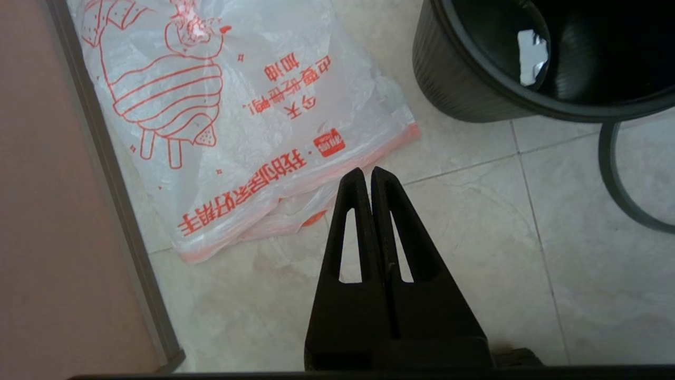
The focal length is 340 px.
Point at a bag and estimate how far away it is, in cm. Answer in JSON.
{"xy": [251, 106], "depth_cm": 48.6}
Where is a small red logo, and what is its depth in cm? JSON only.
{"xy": [329, 143], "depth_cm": 45.8}
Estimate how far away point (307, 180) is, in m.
0.48
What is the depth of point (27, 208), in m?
0.41
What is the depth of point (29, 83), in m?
0.44
